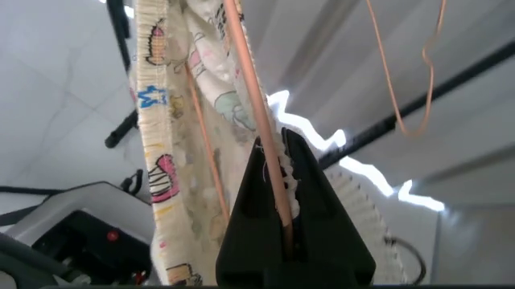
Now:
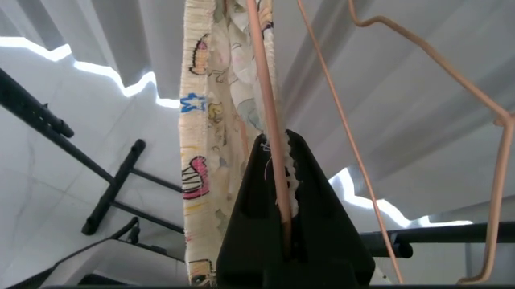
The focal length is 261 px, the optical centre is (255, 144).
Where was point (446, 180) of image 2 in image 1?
[427, 140]
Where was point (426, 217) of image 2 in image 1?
[406, 186]
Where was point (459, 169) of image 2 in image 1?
[438, 128]
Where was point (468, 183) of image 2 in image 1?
[445, 144]
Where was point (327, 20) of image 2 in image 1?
out of view
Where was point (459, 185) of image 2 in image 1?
[437, 146]
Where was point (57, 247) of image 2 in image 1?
[81, 153]
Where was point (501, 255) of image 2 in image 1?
[464, 229]
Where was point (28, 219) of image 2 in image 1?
[59, 125]
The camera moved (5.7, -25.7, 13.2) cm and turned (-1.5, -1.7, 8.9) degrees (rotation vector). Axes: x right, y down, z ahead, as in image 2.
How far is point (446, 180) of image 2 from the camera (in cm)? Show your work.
Same point in image 1: (427, 140)
Lens distortion: small
Corrected for the turn = (427, 140) rotated by (1.5, 1.7, -8.9) degrees = (435, 105)
Disparity in y = 105 − 180 = -75 px
Pixels from centre = 105 − 144 = -39 px
Depth = (focal length × move down − pixels from centre × move ahead) ÷ disparity = (261 × (-25.7) − (-39) × 13.2) ÷ (-75) = (-6707.7 − (-514.8)) ÷ (-75) = -6192.9 ÷ (-75) = 82.6 cm
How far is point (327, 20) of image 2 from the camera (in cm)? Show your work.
Same point in image 1: out of view, so can't triangulate
Depth ≈ 54.8 cm
